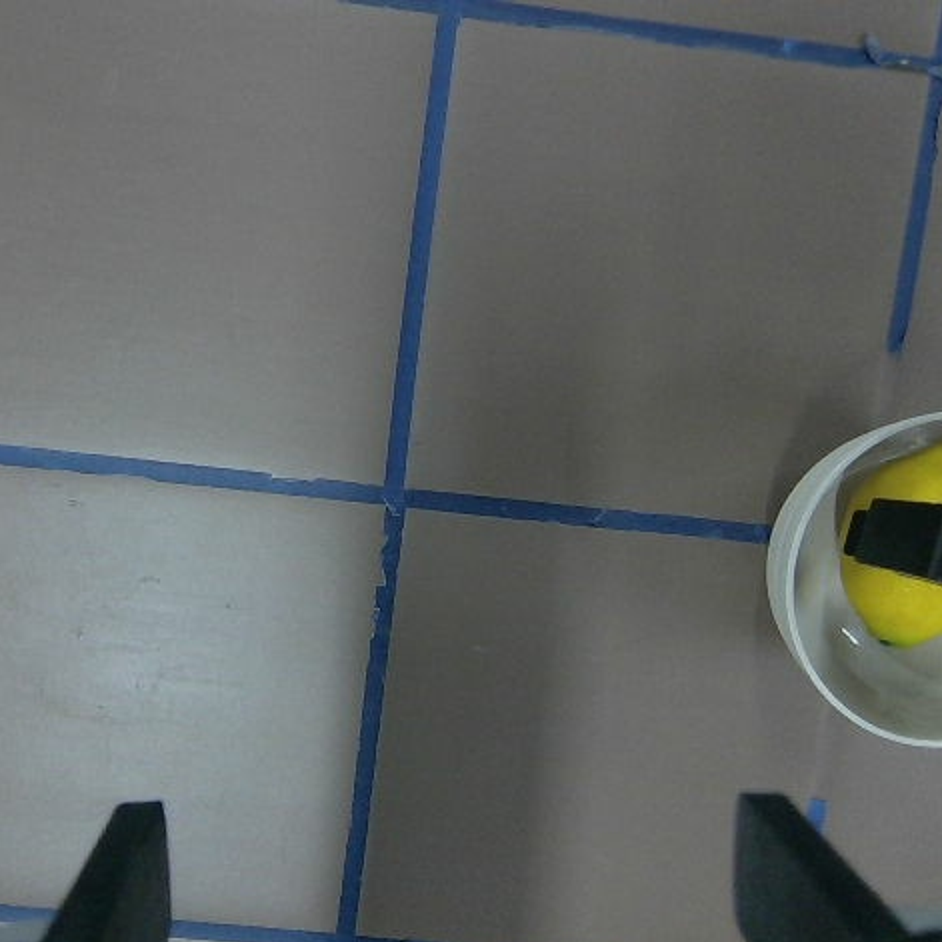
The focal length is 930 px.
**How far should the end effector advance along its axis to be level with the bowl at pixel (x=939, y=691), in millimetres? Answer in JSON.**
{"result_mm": 285}

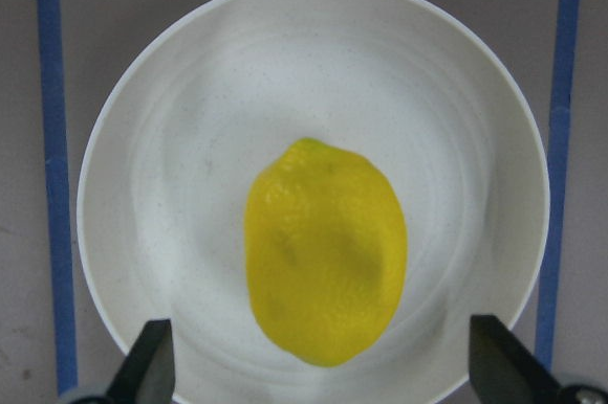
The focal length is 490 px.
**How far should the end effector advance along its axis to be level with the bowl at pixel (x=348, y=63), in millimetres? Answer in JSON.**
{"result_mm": 67}

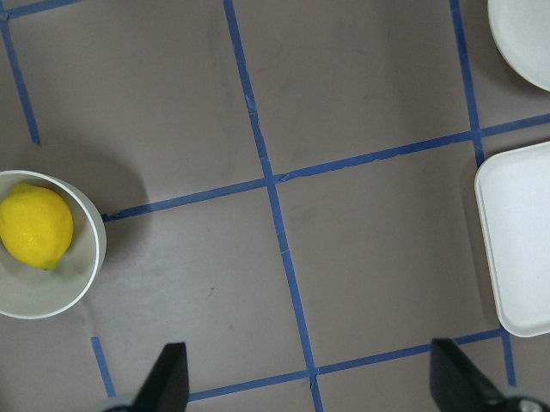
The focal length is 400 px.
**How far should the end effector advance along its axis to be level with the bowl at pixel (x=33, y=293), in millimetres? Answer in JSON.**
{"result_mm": 266}

